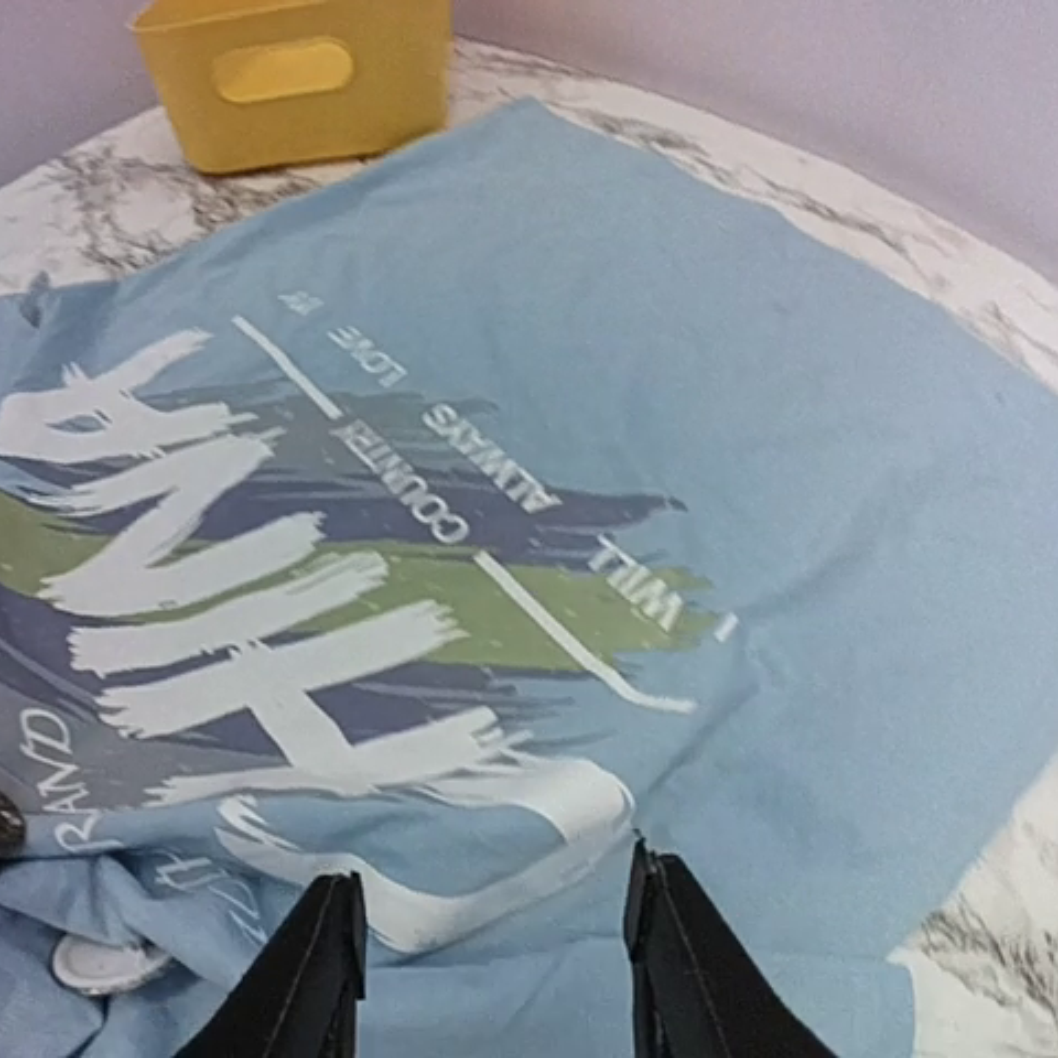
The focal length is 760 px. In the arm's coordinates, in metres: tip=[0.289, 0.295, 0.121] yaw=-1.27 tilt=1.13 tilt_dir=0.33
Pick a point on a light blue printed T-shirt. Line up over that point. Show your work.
Light blue printed T-shirt: pixel (505, 512)
Going straight down, the gripper lands at: (498, 967)
Error right in the image ≈ 0.006 m
Error up in the image ≈ 0.154 m
Image right, in the arm's axes = (cos(yaw), sin(yaw)) = (cos(-1.27), sin(-1.27)) = (0.296, -0.955)
Image up, in the arm's axes = (-sin(yaw), cos(yaw)) = (0.955, 0.296)
Move = error right · image right + error up · image up = 0.006 · (0.296, -0.955) + 0.154 · (0.955, 0.296) = (0.149, 0.040) m
Target = tip + move = (0.289, 0.295) + (0.149, 0.040) = (0.438, 0.335) m
Length of the move = √(0.149² + 0.040²) = 0.154 m
Lined up to begin with (within 0.02 m)? 0.154 ≥ 0.02, so no
